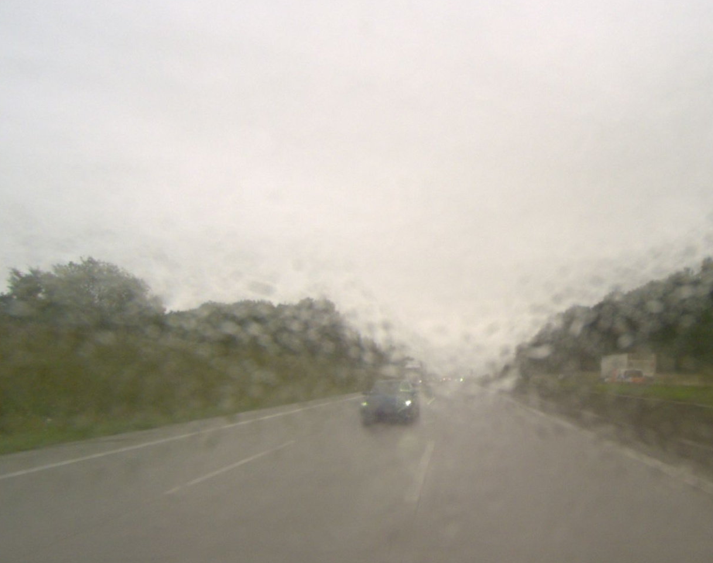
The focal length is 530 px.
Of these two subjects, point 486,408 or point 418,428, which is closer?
point 418,428

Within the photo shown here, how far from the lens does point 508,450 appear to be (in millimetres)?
10570

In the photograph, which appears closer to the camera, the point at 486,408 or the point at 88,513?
the point at 88,513

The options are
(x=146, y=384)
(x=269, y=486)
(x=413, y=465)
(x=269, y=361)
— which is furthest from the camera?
(x=269, y=361)

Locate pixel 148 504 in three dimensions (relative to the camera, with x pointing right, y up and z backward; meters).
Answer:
(-2.81, -3.16, -7.72)

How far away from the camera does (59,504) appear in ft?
27.3

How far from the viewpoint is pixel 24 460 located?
13.6 m

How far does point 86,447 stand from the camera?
665 inches

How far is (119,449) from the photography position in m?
14.9

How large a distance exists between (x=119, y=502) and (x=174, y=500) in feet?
2.55

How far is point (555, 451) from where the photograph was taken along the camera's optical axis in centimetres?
1010

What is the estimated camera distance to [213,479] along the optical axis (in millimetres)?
9418

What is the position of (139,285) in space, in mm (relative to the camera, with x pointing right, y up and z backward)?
(-16137, -902, -46495)

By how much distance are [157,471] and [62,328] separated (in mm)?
29085

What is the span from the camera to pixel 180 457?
1238cm

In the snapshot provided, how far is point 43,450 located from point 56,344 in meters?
18.5

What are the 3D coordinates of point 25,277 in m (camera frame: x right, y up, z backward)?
(-19.96, -0.31, -38.96)

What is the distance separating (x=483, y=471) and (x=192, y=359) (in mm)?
38531

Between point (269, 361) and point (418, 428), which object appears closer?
point (418, 428)

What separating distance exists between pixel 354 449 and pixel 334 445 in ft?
3.60

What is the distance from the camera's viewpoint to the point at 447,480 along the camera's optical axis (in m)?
7.75

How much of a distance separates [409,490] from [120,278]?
4236cm

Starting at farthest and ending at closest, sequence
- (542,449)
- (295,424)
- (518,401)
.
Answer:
(518,401), (295,424), (542,449)
